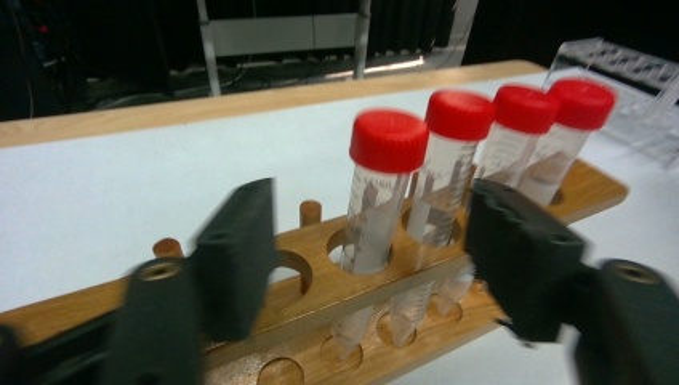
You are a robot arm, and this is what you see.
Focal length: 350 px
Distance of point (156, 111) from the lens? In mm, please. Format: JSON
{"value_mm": 402}
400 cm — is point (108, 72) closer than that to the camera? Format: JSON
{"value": true}
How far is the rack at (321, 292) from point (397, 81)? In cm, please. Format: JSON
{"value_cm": 47.1}
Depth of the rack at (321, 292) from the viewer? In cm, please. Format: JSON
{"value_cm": 10.6}
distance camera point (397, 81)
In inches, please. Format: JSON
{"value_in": 20.6}
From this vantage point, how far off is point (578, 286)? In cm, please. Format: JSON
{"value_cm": 6.6}
